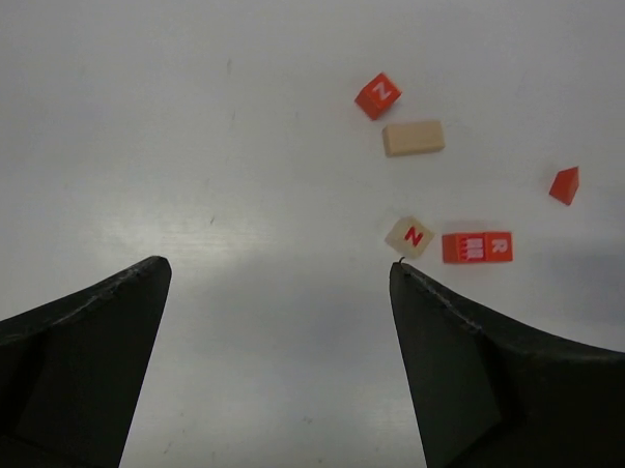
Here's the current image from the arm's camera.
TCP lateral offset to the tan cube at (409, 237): Right: 11.4 cm.
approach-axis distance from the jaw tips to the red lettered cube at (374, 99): 26.0 cm.
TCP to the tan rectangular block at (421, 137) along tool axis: 24.6 cm.
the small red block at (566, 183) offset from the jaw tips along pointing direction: 21.9 cm.
